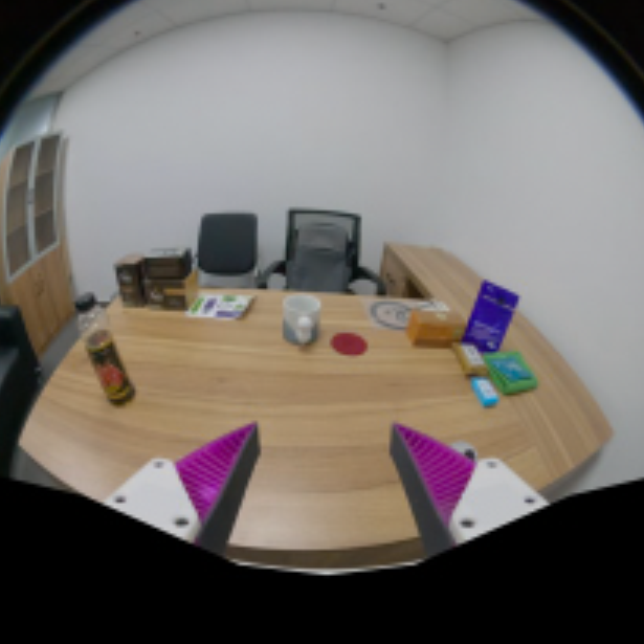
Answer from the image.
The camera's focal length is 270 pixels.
hey which is further back, the long wooden table located at (290, 416) or the red round coaster located at (350, 343)
red round coaster
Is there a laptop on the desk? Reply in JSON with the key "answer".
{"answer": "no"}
Tell me the distance from the viewpoint to the label located at (108, 365). Answer in cm.
37.1
I want to know how far the white grey mug located at (300, 328) is from the camera. Answer in cm.
60.1
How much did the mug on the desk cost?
Can't tell from the photo.
The box located at (155, 281) or point (372, 208), farther from camera?
point (372, 208)
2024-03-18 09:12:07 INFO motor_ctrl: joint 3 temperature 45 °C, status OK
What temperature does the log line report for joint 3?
The log reports 45 °C for joint 3.
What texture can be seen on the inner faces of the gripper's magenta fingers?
They are covered in parallel ridges.
